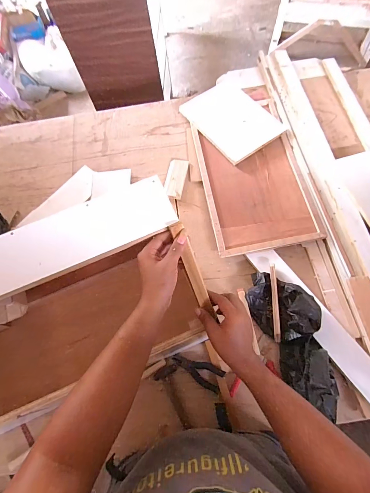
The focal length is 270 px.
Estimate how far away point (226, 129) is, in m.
1.015
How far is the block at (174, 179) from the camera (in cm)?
97.6
